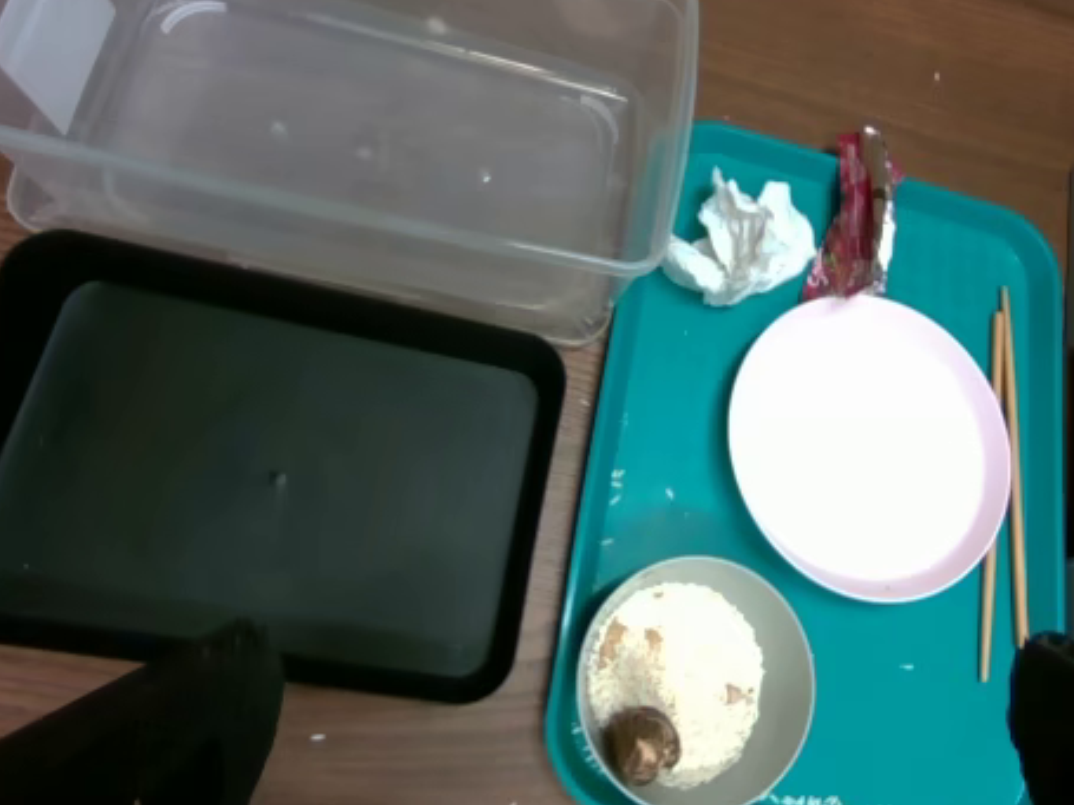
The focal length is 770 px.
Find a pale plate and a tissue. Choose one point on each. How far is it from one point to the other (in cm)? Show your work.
Pale plate: at (869, 435), depth ≈ 47.7 cm
Tissue: at (754, 251), depth ≈ 45.7 cm
Difference in the image plane ≈ 13.4 cm
Depth difference = 47.7 − 45.7 = 2.0 cm
Distance = √(difference in the image plane² + depth difference²) = √(13.4² + 2.0²) = 13.5 cm
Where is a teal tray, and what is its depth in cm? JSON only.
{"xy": [907, 751], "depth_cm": 43.0}
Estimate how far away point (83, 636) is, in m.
0.354
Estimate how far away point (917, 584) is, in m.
0.453
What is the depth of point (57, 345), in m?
0.383
